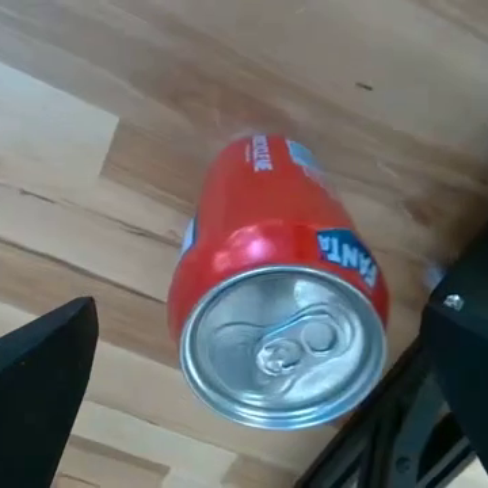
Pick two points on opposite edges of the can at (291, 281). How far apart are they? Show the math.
Physical size ≈ 6.2 cm
Edges: (171, 281), (384, 281)
Size in pixels = 384 - 171 = 213 px
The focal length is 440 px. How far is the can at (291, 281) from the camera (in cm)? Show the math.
Depth = focal length · physical size / size in pixels = 440 · 6.2 / 213 = 12.8 cm
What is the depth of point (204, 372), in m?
0.129
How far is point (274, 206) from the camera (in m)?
0.130
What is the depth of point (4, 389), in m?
0.067
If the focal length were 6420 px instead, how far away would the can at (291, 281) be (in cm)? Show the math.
Depth = focal length · physical size / size in pixels = 6420 · 6.2 / 213 = 186.9 cm
